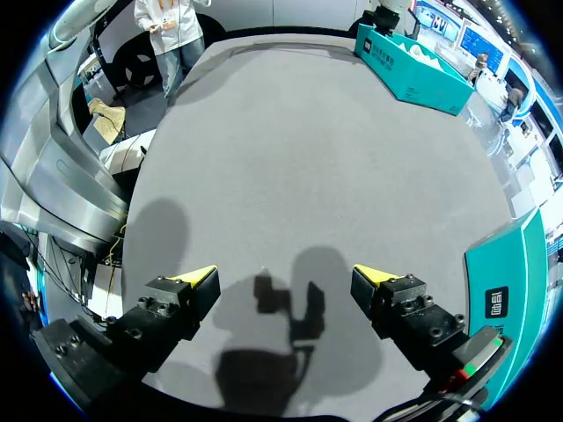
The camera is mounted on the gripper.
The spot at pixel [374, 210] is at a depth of 25.4 cm.
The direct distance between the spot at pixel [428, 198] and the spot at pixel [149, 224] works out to 48.4 cm.
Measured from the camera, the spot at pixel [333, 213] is 25.4 cm away.
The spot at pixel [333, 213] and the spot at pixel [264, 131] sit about 19.1 cm from each other.
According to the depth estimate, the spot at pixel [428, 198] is 26.1 cm from the camera.
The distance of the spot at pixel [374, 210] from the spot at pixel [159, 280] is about 26.8 cm.
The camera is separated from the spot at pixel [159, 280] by 7.1 cm.
